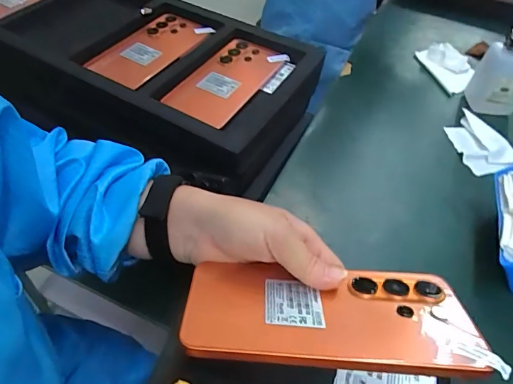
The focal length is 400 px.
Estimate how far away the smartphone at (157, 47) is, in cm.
49.5
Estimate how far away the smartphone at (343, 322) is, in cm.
24.3
